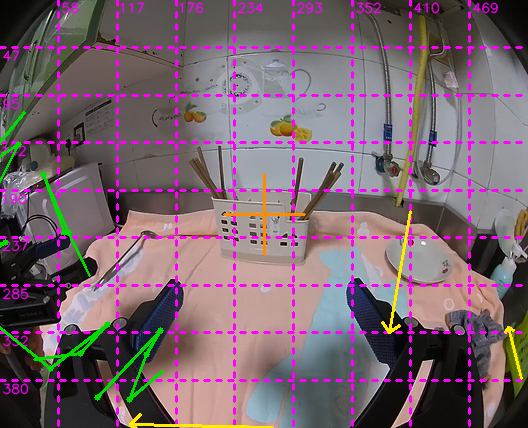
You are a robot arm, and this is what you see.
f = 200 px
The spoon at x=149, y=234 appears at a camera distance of 49 cm.
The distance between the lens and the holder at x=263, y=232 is 40 cm.
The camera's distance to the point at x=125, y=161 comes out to 53 cm.
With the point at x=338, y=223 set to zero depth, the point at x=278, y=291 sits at -13 cm.
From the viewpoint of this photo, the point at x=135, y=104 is 44 cm away.
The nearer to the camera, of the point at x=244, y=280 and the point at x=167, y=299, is the point at x=167, y=299.
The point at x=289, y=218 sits 40 cm from the camera.
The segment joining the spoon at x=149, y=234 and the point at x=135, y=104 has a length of 39 cm.
